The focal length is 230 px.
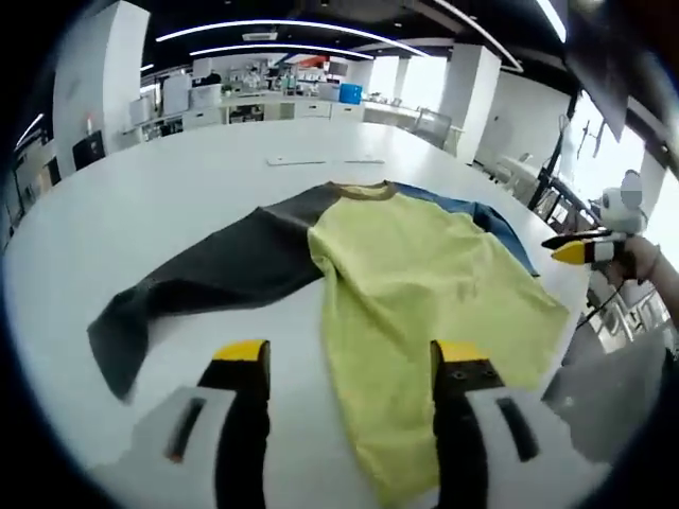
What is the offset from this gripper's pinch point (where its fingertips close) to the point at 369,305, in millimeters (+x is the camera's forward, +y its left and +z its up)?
(86, -23, -5)

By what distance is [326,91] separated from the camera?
2.411 m

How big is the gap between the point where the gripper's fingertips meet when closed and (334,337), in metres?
0.065

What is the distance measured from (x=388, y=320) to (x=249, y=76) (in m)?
6.413

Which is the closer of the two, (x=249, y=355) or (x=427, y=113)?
(x=249, y=355)

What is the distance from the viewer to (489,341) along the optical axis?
19.3 cm

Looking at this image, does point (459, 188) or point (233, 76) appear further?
point (233, 76)

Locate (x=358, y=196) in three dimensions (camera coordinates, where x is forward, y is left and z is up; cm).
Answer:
(37.5, -1.6, 8.8)

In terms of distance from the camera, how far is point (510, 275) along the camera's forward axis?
28.2 centimetres

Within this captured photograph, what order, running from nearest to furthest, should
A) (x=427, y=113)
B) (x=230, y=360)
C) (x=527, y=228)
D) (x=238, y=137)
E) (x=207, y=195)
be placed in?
(x=230, y=360) → (x=207, y=195) → (x=527, y=228) → (x=238, y=137) → (x=427, y=113)

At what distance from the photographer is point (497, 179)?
2.553 m

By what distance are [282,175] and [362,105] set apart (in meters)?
2.442

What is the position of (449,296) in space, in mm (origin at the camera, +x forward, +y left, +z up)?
(230, -113, -54)

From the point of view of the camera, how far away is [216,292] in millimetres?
186

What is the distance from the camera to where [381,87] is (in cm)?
545.6

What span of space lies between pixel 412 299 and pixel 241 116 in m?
5.109

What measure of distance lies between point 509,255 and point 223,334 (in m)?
0.402

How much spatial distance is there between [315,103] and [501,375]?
2.536 m

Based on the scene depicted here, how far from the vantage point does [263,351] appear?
95mm

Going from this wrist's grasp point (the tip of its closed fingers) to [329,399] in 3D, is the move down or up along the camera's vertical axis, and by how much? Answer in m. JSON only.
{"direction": "down", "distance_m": 0.065}

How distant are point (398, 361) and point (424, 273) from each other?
4.78 inches

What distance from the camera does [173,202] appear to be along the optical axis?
0.301m

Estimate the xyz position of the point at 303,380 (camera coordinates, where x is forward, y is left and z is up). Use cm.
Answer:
(15.1, 3.5, -10.3)

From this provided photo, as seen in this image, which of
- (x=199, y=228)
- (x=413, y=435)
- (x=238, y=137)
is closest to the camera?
(x=413, y=435)

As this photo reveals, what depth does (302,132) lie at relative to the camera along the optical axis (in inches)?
28.31

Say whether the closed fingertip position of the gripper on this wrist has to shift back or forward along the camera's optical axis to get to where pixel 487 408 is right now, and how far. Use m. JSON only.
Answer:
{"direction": "back", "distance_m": 0.075}

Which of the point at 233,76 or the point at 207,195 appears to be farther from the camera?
the point at 233,76
